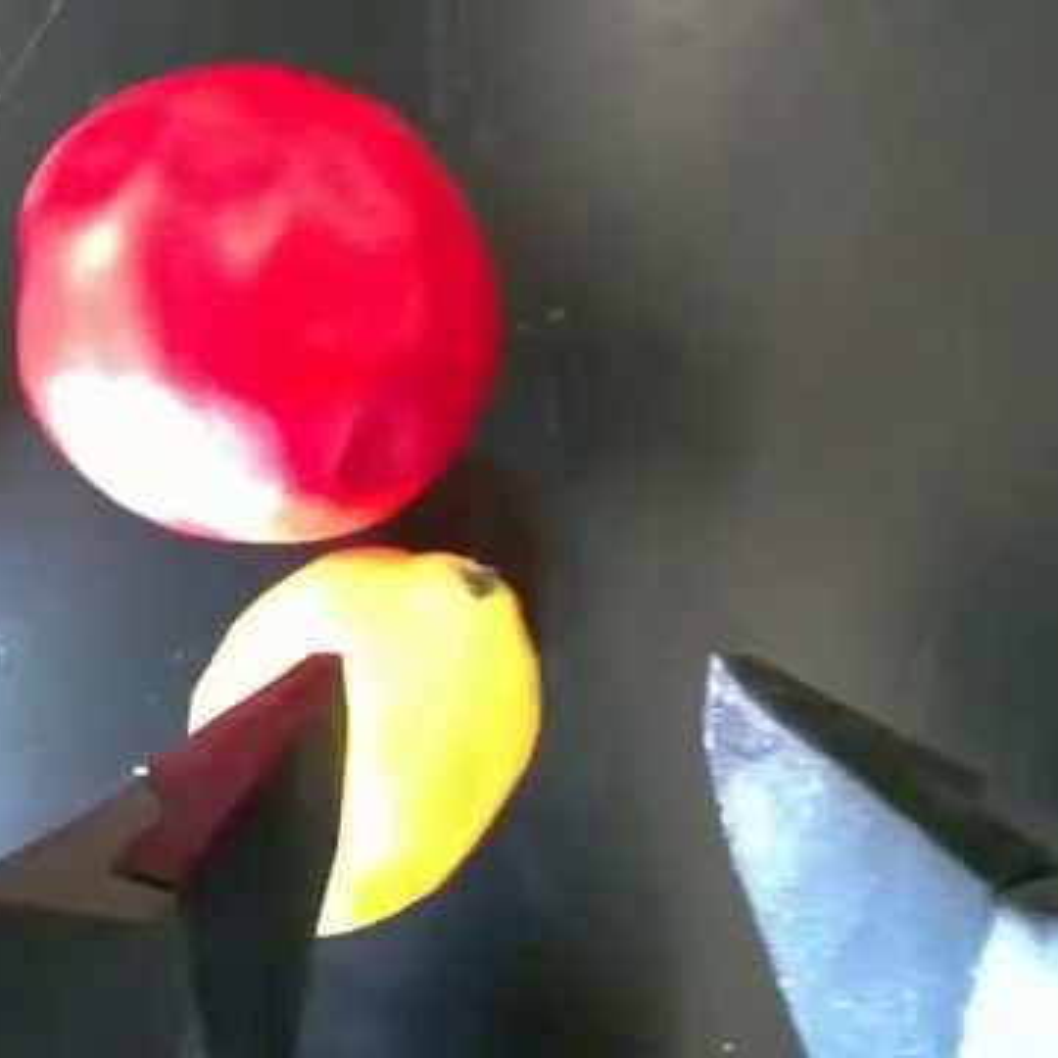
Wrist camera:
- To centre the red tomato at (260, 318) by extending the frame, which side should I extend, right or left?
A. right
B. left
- B
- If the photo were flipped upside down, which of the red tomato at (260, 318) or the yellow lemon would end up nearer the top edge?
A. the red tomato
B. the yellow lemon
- B
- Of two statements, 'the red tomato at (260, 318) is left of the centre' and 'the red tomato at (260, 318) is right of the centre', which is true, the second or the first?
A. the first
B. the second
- A
